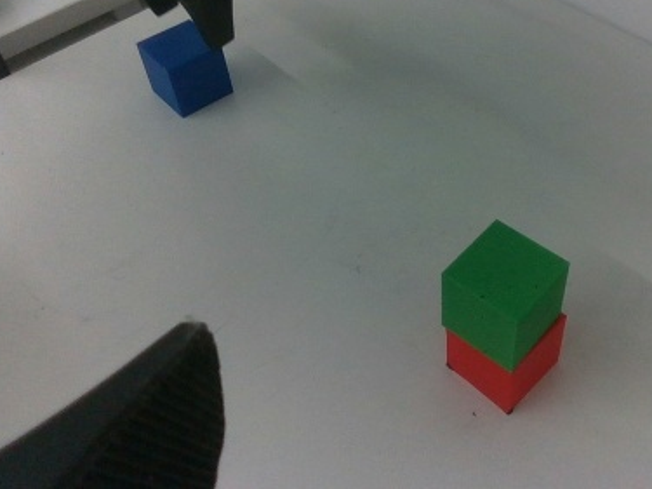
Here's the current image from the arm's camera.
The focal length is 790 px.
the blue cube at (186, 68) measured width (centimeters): 6.5
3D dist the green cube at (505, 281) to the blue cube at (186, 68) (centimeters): 34.8
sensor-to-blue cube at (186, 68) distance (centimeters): 63.1
